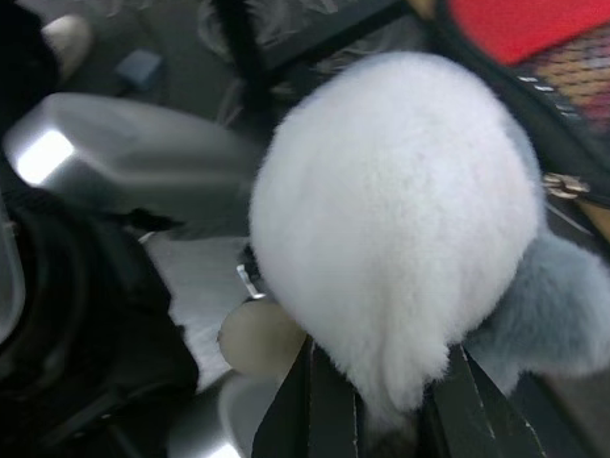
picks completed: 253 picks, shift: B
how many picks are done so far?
253 picks
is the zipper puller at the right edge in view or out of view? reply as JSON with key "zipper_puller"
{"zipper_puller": "in view"}
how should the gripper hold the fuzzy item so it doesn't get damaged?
gently, with a light squeeze
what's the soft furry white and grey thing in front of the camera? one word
plush
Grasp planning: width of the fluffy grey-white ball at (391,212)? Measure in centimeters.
4.5
